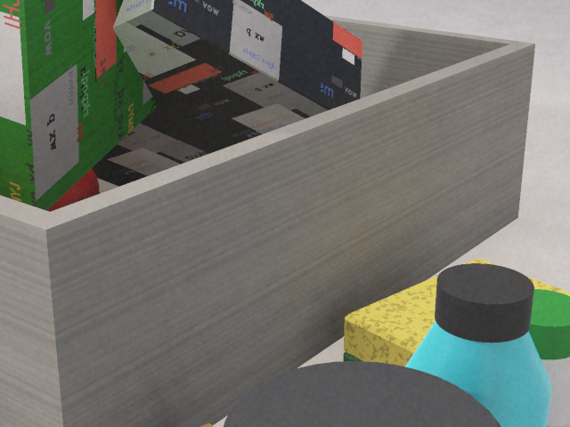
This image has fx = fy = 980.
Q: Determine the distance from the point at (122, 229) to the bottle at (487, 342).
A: 13.9 centimetres
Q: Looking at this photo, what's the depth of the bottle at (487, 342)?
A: 30.0 centimetres
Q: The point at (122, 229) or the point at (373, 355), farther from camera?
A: the point at (373, 355)
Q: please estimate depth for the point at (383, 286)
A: 53.4 centimetres
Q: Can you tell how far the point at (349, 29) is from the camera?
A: 69.6 centimetres
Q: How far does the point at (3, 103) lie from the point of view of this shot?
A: 43.8 centimetres
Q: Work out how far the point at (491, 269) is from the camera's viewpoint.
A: 31.7 centimetres
